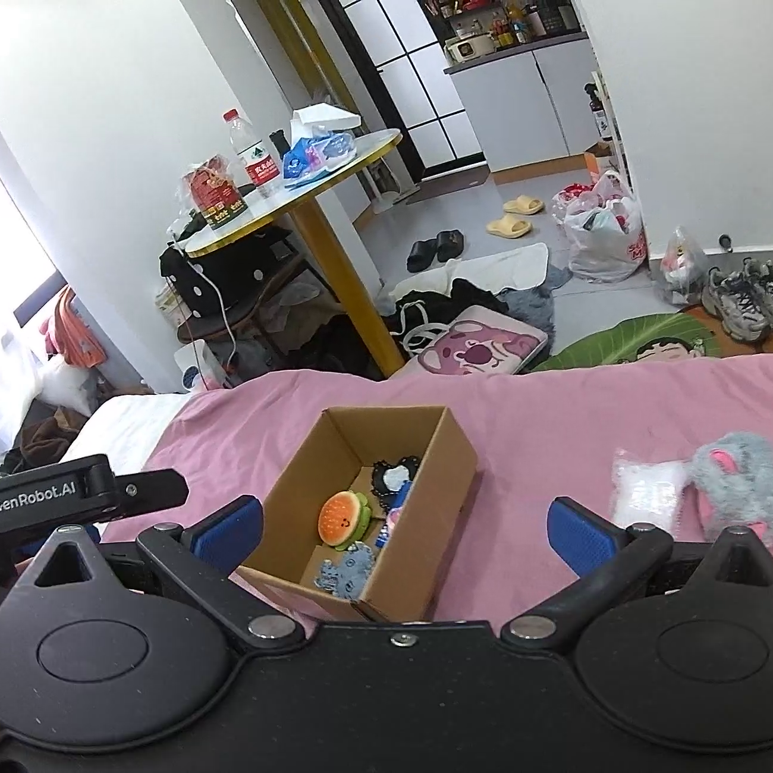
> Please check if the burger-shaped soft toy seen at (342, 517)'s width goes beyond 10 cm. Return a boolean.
false
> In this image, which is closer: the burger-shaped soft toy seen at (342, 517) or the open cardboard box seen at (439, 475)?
Of the burger-shaped soft toy seen at (342, 517) and the open cardboard box seen at (439, 475), nearest the camera position is the open cardboard box.
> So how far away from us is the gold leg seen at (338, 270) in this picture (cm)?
The gold leg seen at (338, 270) lies at roughly 105.8 cm from the camera.
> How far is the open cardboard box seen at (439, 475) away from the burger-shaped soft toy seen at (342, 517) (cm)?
The estimated distance from the burger-shaped soft toy seen at (342, 517) to the open cardboard box seen at (439, 475) is 12.2 cm.
